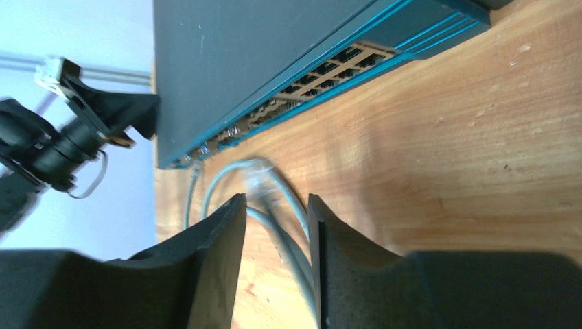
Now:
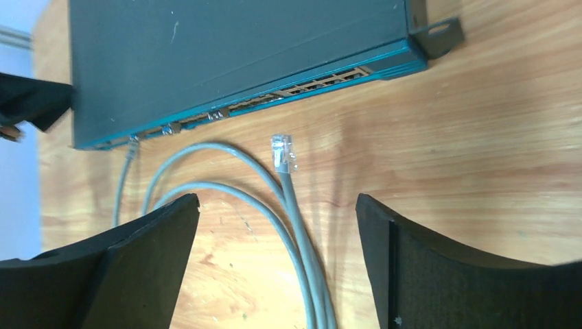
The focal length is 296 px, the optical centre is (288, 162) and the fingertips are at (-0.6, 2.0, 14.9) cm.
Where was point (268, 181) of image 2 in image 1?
[293, 205]
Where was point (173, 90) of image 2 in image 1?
[202, 107]
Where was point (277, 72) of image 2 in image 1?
[269, 70]
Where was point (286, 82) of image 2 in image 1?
[279, 81]
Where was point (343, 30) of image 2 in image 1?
out of view
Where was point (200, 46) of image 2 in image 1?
[217, 55]
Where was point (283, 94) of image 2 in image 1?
[298, 99]
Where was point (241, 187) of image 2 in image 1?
[271, 212]
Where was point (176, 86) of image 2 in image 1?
[203, 102]
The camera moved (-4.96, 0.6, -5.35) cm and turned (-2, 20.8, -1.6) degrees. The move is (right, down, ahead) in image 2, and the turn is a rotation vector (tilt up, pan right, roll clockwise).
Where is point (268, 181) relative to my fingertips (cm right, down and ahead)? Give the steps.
Same point in image 1: (293, 205)
Lens distortion: small
Without the rotation = (293, 205) rotated by (2, -20.8, 1.6) degrees = (180, 195)
Shift in x = 180 − 268 = -88 px
Pixels from centre = 180 − 288 = -108 px
Depth = (focal length × move right − pixels from centre × move ahead) ÷ shift = (296 × (-4.96) − (-108) × (-5.35)) ÷ (-88) = (-1468.16 − 577.8) ÷ (-88) = -2045.96 ÷ (-88) = 23.2 cm
Right of the camera = (x − centre x) × depth ÷ focal length = (268 − 288) × 23.2 ÷ 296 = -1.6 cm
Down from the camera = (y − centre y) × depth ÷ focal length = (181 − 162) × 23.2 ÷ 296 = 1.5 cm
Offset = (right, down, depth) − fingertips = (-1.6, 1.5, 23.2) − (-0.6, 2.0, 14.9) = (-1.0, -0.5, 8.3) cm
If I closed now, would that point be between the fingertips? no
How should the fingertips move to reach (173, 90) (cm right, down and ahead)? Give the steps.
Same point in image 1: (202, 107)
Lens distortion: small
Without the rotation = (202, 107) rotated by (2, -20.8, 1.6) degrees = (66, 79)
Shift in x = 66 − 173 = -107 px
Pixels from centre = 66 − 288 = -222 px
Depth = (focal length × move right − pixels from centre × move ahead) ÷ shift = (296 × (-4.96) − (-222) × (-5.35)) ÷ (-107) = (-1468.16 − 1187.7) ÷ (-107) = -2655.86 ÷ (-107) = 24.8 cm
Right of the camera = (x − centre x) × depth ÷ focal length = (173 − 288) × 24.8 ÷ 296 = -9.6 cm
Down from the camera = (y − centre y) × depth ÷ focal length = (90 − 162) × 24.8 ÷ 296 = -6.0 cm
Offset = (right, down, depth) − fingertips = (-9.6, -6.0, 24.8) − (-0.6, 2.0, 14.9) = (-9.0, -8.0, 9.9) cm
If I closed now, would that point be between the fingertips? no
